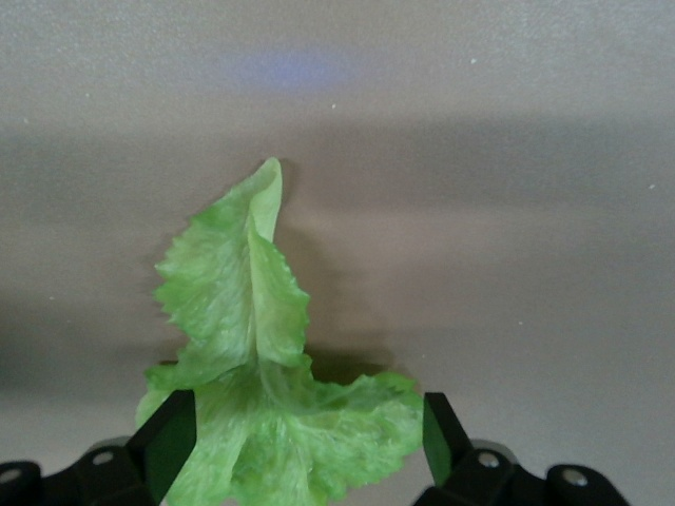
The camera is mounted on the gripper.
From the tips of the fingers, how far forward along the approach axis is the lettuce at pixel (289, 438) in mm? Roughly is fine. Answer: 10 mm.
Point the gripper at the lettuce at pixel (289, 438): going by the camera picture, up or down? Answer: Down.
Left of the end effector or right of it, where's the lettuce at pixel (289, 438)? Answer: Left.
